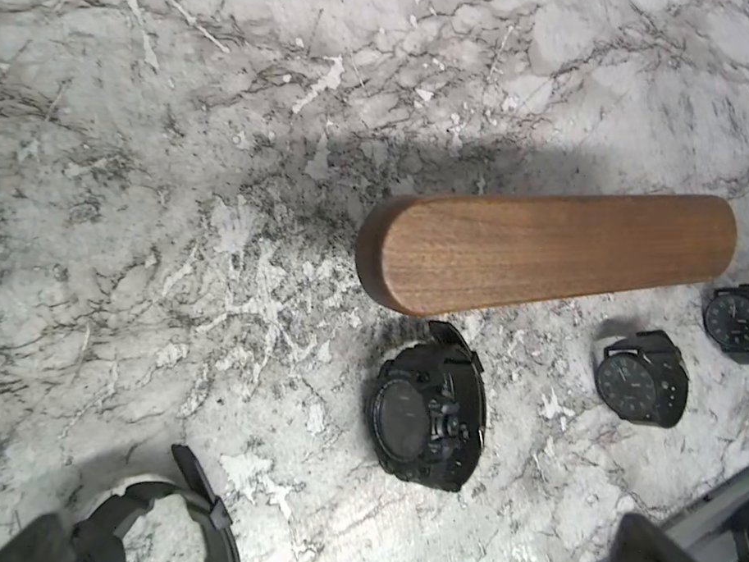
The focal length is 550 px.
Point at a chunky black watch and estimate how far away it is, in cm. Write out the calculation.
Position in the image: (742, 309)
Endpoints: (734, 287), (748, 363)
Apparent size = √((748 − 734)² + (363 − 287)²) = 77 px
True size ≈ 5.8 cm
Depth = focal length × true size ÷ apparent size = 550 × 5.8 ÷ 77 = 41.4 cm
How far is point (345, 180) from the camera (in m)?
0.31
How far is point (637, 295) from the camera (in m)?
0.41
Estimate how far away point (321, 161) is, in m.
0.31
